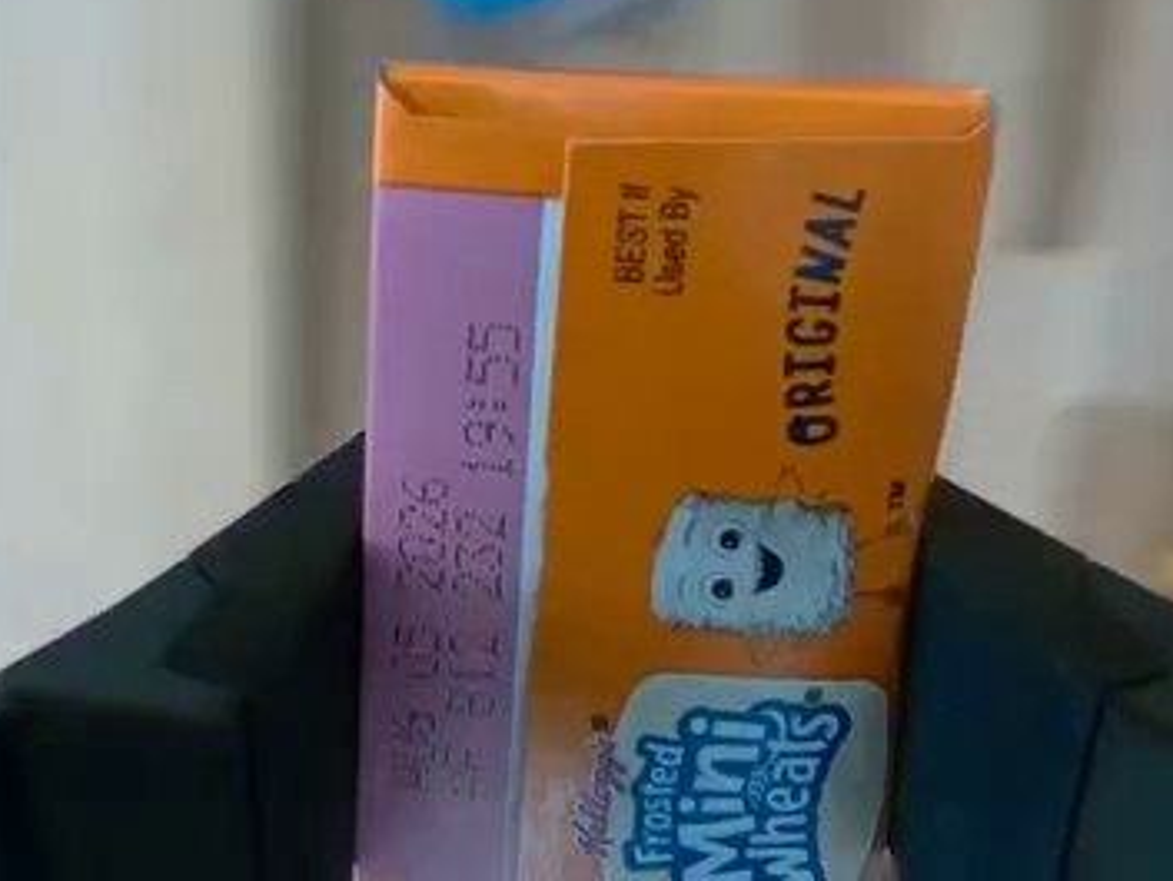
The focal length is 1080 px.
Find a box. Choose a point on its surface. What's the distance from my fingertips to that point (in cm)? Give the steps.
Where the fingertips would meet: pixel (619, 480), depth ≈ 11.0 cm
Box: pixel (679, 247), depth ≈ 7.0 cm
Forward = object depth - fingertip depth = 7.0 - 11.0 = -4.0 cm
Right of the fingertips ≈ 0.0 cm
Down from the fingertips ≈ -2.2 cm
Total distance = √(forward² + right² + down²) = √((-4.0)² + 0.0² + (-2.2)²) = 4.6 cm
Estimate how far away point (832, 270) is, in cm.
7.0
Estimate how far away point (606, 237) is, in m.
0.070
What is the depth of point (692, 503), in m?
0.074
